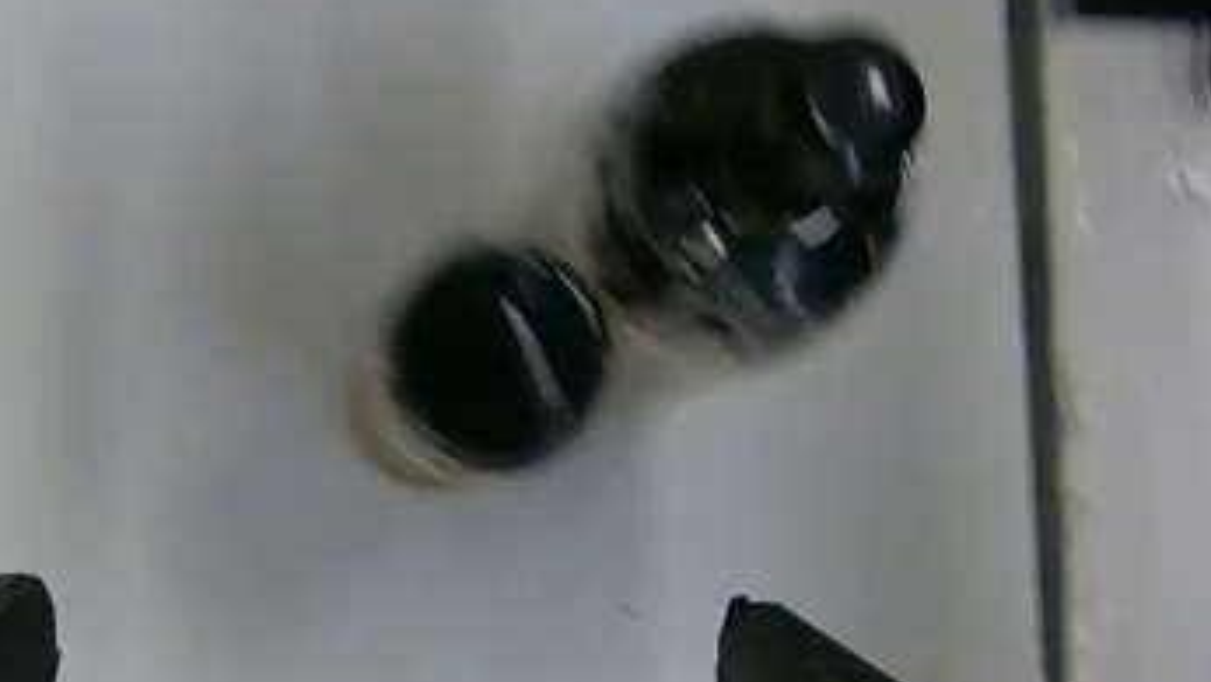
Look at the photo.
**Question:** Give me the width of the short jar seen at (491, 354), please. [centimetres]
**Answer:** About 4.2 cm.

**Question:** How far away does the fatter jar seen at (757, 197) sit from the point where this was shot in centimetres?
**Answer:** The depth is 22.5 cm.

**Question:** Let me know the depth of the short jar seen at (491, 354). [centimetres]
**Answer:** Its depth is about 23.3 cm.

